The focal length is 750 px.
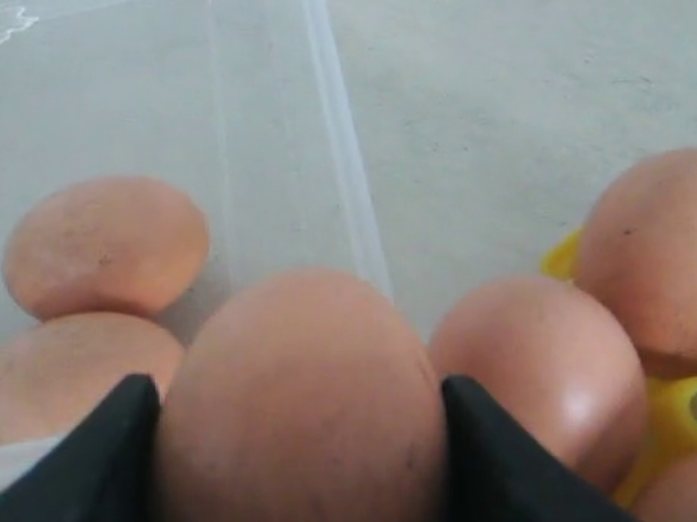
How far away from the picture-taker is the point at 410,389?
0.097m

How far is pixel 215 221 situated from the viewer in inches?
9.83

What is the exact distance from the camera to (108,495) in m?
0.091

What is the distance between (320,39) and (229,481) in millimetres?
235

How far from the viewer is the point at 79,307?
0.639 feet

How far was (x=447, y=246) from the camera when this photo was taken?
0.235 metres

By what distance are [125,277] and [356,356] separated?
11.1cm

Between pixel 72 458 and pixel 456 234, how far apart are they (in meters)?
0.165

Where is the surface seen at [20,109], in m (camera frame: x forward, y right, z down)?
(0.291, -0.129, -0.060)

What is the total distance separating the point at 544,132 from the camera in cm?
25.6

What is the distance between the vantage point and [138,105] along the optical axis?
28.4 centimetres

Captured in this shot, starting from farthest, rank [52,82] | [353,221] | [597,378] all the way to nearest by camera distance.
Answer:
[52,82] > [353,221] > [597,378]

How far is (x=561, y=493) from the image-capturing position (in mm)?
87

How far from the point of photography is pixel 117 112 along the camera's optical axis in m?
0.283

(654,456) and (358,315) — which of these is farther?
(654,456)

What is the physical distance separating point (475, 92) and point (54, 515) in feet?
0.730

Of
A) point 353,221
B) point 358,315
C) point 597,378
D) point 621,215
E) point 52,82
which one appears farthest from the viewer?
point 52,82

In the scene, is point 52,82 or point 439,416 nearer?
point 439,416

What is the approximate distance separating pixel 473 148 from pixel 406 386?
0.562ft

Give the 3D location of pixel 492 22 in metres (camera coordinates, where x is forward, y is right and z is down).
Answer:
(0.289, 0.054, -0.091)

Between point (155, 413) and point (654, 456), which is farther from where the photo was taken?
point (654, 456)

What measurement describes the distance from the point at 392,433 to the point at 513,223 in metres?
0.155

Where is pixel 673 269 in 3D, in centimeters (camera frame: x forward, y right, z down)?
(15.2, 6.3, 0.1)
